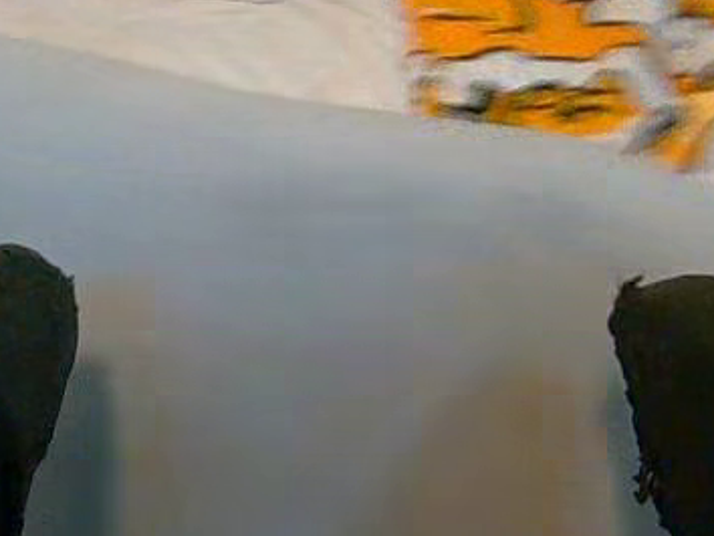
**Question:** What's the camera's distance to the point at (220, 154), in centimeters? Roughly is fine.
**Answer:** Somewhere near 15 cm.

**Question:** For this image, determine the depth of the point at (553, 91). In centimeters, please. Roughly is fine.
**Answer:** It's 50 cm away.

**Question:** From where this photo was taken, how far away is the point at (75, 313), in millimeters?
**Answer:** About 100 mm.

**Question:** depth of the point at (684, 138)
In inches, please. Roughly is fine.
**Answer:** Approximately 15 in.

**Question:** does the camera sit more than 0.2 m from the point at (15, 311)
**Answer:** No.

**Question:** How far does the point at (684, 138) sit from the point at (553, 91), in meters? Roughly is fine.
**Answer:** approx 0.15 m

